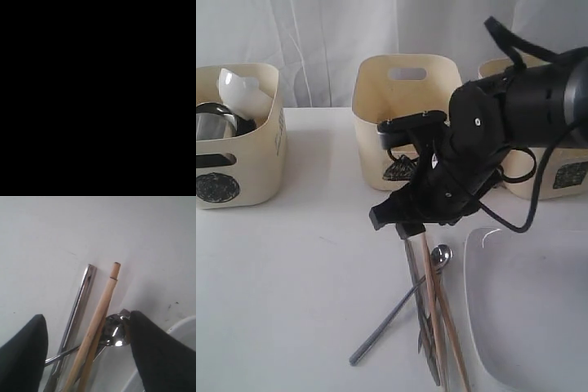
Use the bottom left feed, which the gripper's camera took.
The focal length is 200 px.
distance gripper fingertips→the large white square plate at pixel 192,328?
Options: 6 cm | 12 cm
=> 12 cm
Robot, how far are your fingertips from the metal spoon at pixel 116,332?
Options: 2 cm | 3 cm | 4 cm | 7 cm
=> 7 cm
